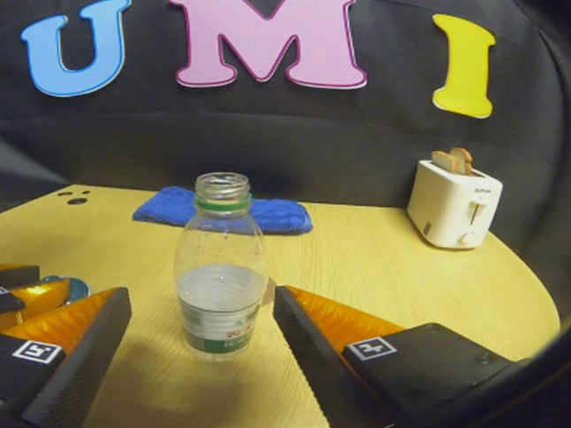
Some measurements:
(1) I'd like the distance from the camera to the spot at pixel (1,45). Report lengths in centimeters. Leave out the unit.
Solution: 38.7
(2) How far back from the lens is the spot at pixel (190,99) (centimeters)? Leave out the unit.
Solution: 57.7
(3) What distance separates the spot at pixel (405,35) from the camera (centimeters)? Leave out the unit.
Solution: 50.4
